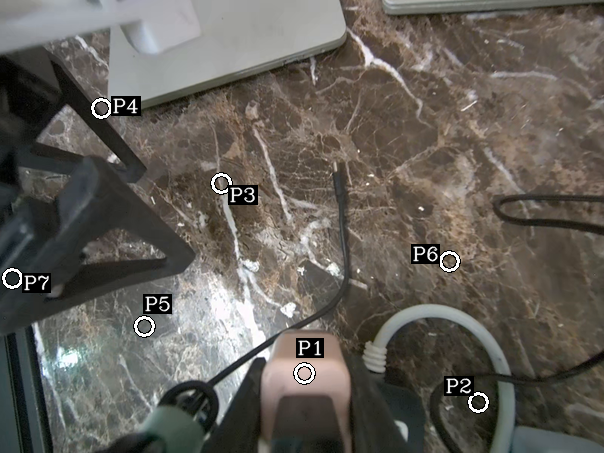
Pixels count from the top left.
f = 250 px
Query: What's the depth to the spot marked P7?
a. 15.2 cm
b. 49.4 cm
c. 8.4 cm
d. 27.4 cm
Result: c.
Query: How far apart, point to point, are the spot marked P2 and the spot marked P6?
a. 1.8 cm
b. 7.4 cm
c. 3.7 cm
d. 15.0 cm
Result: b.
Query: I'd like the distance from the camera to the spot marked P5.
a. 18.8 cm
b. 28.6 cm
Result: a.
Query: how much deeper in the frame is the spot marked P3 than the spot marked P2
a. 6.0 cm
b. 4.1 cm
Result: a.
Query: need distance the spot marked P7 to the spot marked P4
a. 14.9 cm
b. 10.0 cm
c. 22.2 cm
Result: c.
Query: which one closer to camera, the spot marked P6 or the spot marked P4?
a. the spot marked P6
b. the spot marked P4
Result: a.
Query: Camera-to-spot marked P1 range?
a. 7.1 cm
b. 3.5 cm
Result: a.
